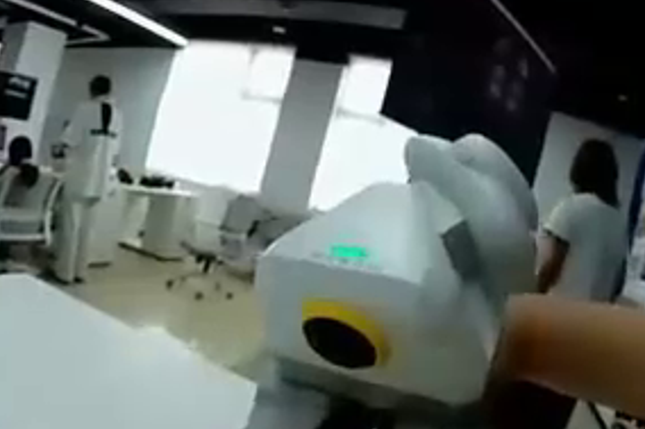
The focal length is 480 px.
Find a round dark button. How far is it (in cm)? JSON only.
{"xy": [334, 341], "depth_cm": 13.0}
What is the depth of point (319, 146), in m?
5.08
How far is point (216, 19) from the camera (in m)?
4.73
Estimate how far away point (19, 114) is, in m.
3.04
